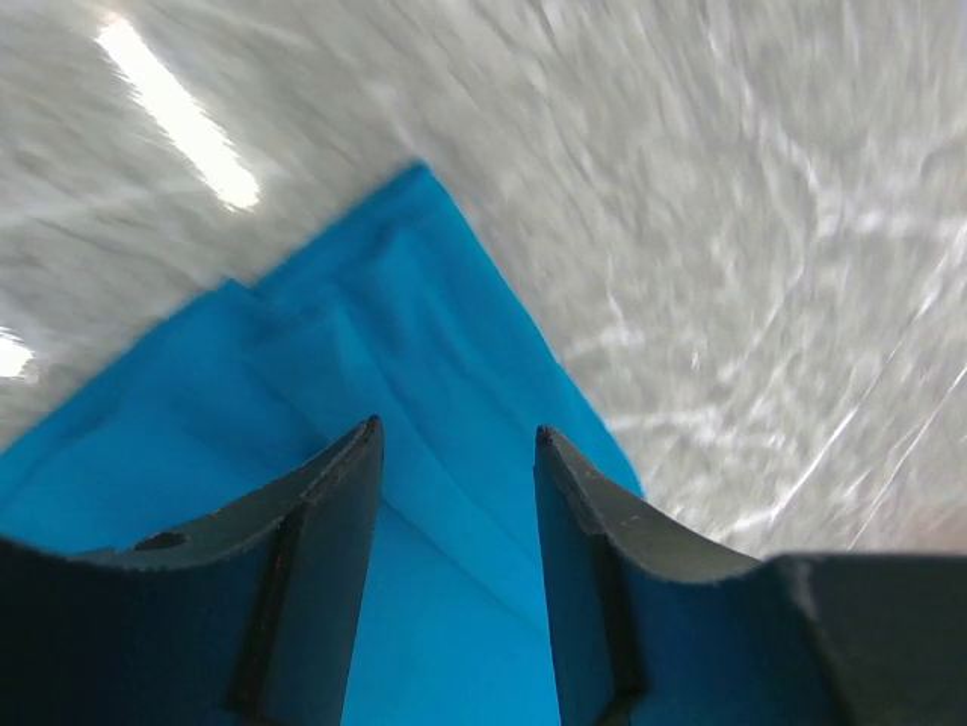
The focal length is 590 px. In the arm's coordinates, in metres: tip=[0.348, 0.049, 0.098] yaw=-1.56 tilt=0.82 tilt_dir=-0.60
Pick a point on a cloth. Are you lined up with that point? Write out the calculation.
Cloth: at (390, 318)
Where the gripper would land if it went straight down: (351, 369)
Error right in the image ≈ 0.015 m
Error up in the image ≈ 0.018 m
Image right, in the arm's axes = (cos(yaw), sin(yaw)) = (cos(-1.56), sin(-1.56)) = (0.011, -1.000)
Image up, in the arm's axes = (-sin(yaw), cos(yaw)) = (1.000, 0.011)
Move = error right × image right + error up × image up = 0.015 × (0.011, -1.000) + 0.018 × (1.000, 0.011) = (0.018, -0.015) m
Target = tip + move = (0.348, 0.049) + (0.018, -0.015) = (0.366, 0.034) m
Distance to move = √(0.018² + (-0.015)²) = 0.023 m
Lined up (within 0.02 m)? 0.023 ≥ 0.02, so no
